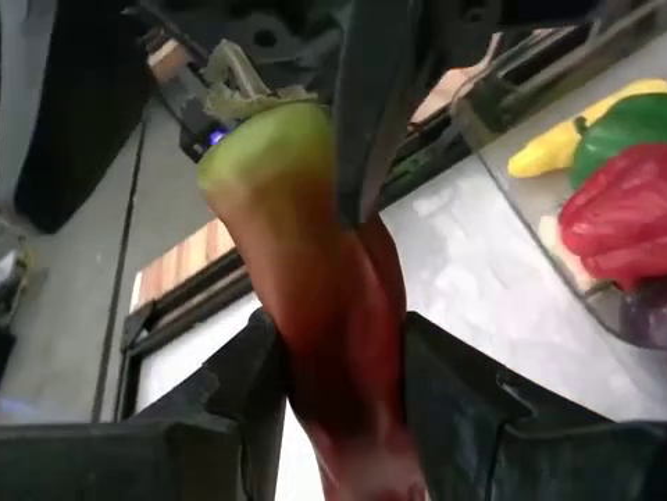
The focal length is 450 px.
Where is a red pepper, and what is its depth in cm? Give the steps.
Location: (637, 217)
Edges: (621, 153), (657, 274)
Size in the image = sqrt((657 - 621)^2 + (274 - 153)^2) = 126 px
Actual size ≈ 7.1 cm
Depth = focal length * actual size / size in the image = 450 * 7.1 / 126 = 25.4 cm
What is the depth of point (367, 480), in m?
0.103
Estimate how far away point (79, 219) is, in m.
3.743
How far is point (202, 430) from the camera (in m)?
0.046
